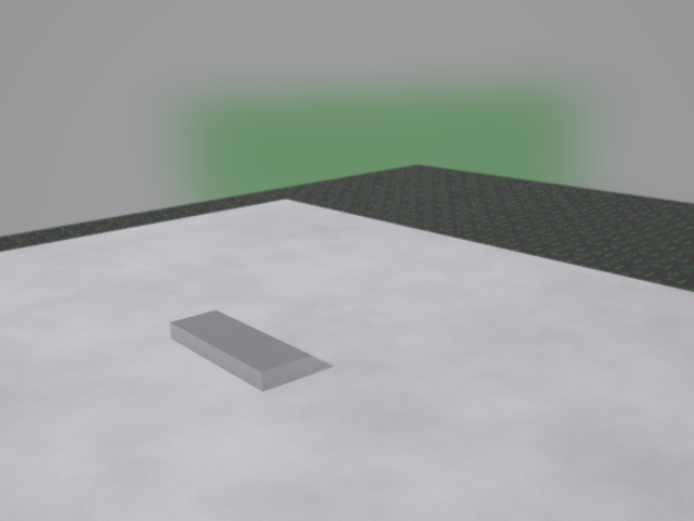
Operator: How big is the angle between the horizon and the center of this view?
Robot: 16°
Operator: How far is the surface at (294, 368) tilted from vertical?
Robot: 1°
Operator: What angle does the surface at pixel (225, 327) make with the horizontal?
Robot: 0°
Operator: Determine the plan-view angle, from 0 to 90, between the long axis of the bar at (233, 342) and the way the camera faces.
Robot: 38°
